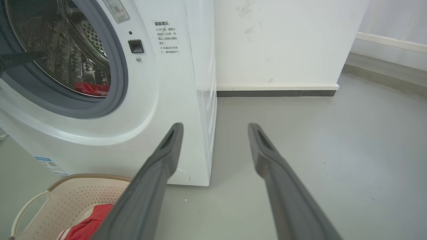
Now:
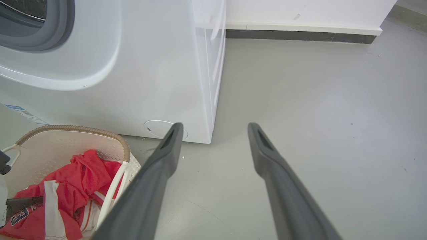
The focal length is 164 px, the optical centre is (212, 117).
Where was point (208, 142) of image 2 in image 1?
[207, 184]
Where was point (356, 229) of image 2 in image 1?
out of view
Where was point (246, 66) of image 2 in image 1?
[235, 119]
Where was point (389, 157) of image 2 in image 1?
[360, 188]
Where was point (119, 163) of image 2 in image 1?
hidden
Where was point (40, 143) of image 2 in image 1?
[65, 190]
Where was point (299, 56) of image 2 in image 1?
[277, 109]
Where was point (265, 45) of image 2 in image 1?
[249, 101]
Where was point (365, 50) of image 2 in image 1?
[329, 101]
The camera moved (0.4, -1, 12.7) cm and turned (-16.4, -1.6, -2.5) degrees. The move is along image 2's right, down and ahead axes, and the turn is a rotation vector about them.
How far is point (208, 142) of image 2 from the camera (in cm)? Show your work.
In image 1: (207, 184)
Lens distortion: small
Corrected for the turn = (207, 184) rotated by (16.4, 1.6, 2.5) degrees = (210, 134)
Shift in y = 134 − 142 = -8 px, too small to triangulate
Depth ≈ 45.9 cm
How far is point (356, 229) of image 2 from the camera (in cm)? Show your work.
In image 1: out of view, so can't triangulate
Depth ≈ 35.6 cm
